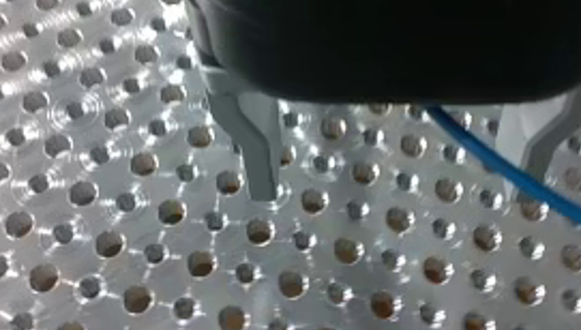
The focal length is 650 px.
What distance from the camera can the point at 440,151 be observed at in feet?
0.719

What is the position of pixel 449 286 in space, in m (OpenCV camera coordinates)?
(0.049, 0.037, 0.197)

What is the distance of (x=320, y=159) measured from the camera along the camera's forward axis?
0.218 metres

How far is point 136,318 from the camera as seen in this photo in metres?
0.194

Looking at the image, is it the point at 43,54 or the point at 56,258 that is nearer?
the point at 56,258

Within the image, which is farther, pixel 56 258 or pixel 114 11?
pixel 114 11

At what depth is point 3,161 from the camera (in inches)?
8.59

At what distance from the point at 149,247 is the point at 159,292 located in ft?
0.049

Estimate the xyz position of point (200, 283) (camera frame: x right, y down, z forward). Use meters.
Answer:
(-0.027, 0.035, 0.198)

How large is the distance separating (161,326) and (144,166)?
5.4cm

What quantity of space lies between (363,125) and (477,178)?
4.3cm

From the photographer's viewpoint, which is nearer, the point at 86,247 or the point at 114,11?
the point at 86,247

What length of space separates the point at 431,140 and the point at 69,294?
12.4 cm

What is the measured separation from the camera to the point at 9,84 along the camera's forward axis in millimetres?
232

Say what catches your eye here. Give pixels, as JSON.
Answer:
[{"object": "blue cable", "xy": [569, 213]}]

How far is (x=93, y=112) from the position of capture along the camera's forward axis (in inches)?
8.93

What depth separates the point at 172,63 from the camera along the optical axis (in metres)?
0.237

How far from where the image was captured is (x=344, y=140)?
8.72 inches
